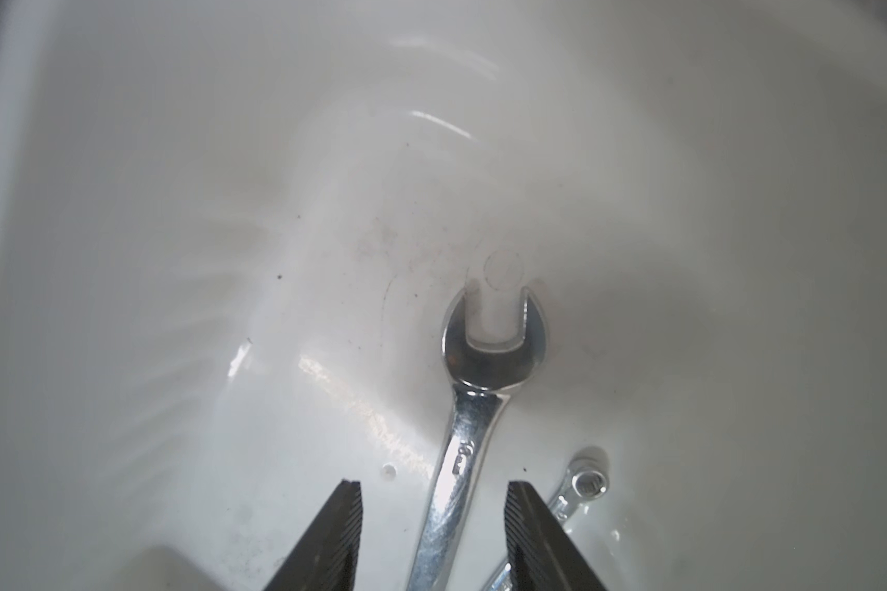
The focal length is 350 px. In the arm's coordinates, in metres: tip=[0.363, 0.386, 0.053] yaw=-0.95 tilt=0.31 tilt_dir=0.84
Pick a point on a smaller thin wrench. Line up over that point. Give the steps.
Smaller thin wrench: at (589, 482)
Going straight down, the gripper lands at: (445, 423)
Gap right in the image ≈ 0.053 m
Gap up in the image ≈ -0.019 m
Image right, in the arm's axes = (cos(yaw), sin(yaw)) = (cos(-0.95), sin(-0.95)) = (0.582, -0.813)
Image up, in the arm's axes = (-sin(yaw), cos(yaw)) = (0.813, 0.582)
Move = gap right × image right + gap up × image up = 0.053 × (0.582, -0.813) + (-0.019) × (0.813, 0.582) = (0.015, -0.054) m
Goal = tip + move = (0.363, 0.386) + (0.015, -0.054) = (0.378, 0.332) m
Distance to move = √(0.015² + (-0.054)²) = 0.056 m
Lined up to begin with (within 0.02 m)? 0.056 ≥ 0.02, so no
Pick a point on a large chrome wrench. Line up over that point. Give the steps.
Large chrome wrench: at (491, 369)
Going straight down, the gripper lands at: (445, 423)
Gap right in the image ≈ 0.016 m
Gap up in the image ≈ 0.021 m
Image right, in the arm's axes = (cos(yaw), sin(yaw)) = (cos(-0.95), sin(-0.95)) = (0.582, -0.813)
Image up, in the arm's axes = (-sin(yaw), cos(yaw)) = (0.813, 0.582)
Move = gap right × image right + gap up × image up = 0.016 × (0.582, -0.813) + 0.021 × (0.813, 0.582) = (0.026, -0.001) m
Goal = tip + move = (0.363, 0.386) + (0.026, -0.001) = (0.389, 0.385) m
Distance to move = √(0.026² + (-0.001)²) = 0.026 m
Lined up to begin with (within 0.02 m)? 0.026 ≥ 0.02, so no
